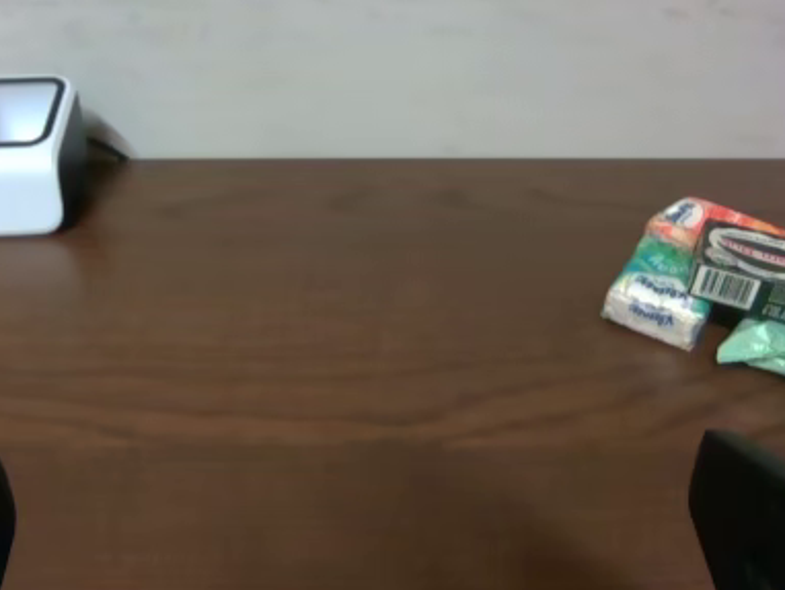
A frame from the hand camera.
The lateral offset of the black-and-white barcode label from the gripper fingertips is 21 cm right.
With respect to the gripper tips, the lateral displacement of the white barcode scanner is 23 cm left.
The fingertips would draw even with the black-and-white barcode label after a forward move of 26 cm.
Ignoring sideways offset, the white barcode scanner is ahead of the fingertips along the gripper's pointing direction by 38 cm.
